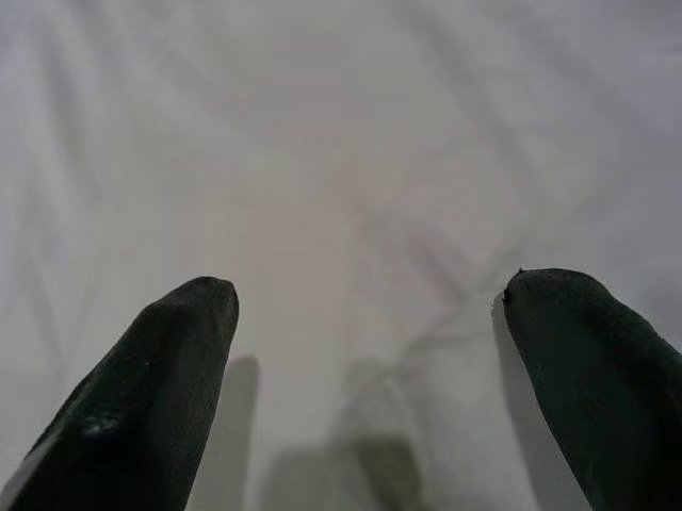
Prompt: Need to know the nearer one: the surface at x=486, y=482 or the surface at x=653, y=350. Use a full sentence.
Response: The surface at x=486, y=482 and the surface at x=653, y=350 differ in depth, and the closer of them is the surface at x=653, y=350.

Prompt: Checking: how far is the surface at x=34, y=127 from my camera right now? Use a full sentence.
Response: The range from the camera to the surface at x=34, y=127 is 7.9 inches.

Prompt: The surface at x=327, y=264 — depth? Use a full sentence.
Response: Judging by eye, the surface at x=327, y=264 is 5.7 inches from the camera.

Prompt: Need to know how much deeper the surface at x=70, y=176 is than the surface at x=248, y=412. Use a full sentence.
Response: Subtracting the depth of the surface at x=248, y=412 from that of the surface at x=70, y=176 gives 2.2 inches.

